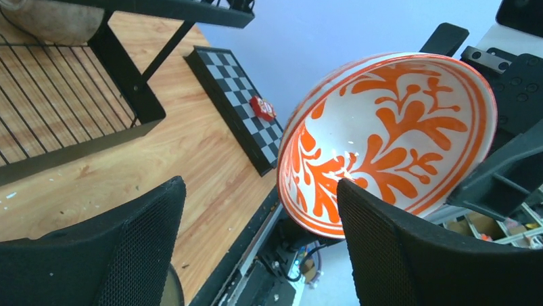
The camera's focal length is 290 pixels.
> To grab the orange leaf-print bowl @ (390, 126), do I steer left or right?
Right!
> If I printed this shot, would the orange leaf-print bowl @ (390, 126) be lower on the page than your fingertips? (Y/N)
N.
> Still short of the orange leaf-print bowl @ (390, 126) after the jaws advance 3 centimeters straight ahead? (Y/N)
Y.
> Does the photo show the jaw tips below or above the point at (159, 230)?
Above.
